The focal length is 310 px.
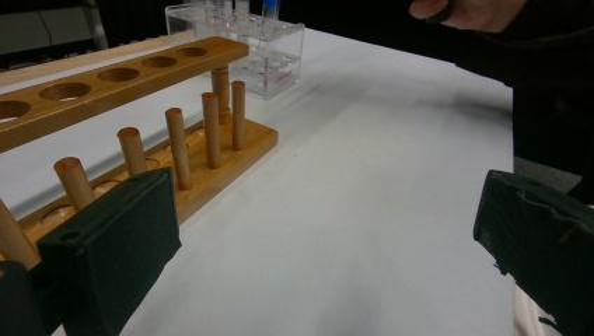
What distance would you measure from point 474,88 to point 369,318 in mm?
423

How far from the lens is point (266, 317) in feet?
0.526

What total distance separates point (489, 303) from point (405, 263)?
51 millimetres

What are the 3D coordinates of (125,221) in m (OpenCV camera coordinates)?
(-0.036, 0.011, 0.064)

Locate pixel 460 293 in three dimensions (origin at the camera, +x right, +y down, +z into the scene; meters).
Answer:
(0.098, 0.075, 0.182)

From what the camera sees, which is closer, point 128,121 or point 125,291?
point 125,291

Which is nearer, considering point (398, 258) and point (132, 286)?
point (132, 286)

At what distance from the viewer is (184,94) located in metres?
0.354

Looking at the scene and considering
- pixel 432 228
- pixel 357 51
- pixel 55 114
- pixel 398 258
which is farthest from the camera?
pixel 357 51

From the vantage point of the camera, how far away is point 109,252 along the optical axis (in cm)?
6.0

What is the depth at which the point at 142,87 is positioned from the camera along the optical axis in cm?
17.6

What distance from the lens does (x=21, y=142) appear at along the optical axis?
0.133m

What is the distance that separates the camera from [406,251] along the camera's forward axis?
8.04 inches

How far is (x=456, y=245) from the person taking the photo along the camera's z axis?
0.212 m

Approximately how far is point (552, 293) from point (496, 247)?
0.015m

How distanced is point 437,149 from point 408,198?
9.5 centimetres

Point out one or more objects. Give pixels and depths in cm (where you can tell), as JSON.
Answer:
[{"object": "clear tube stand", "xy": [262, 48]}, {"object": "wooden rack", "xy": [130, 142], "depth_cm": 15.2}]

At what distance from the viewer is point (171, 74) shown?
0.191 meters
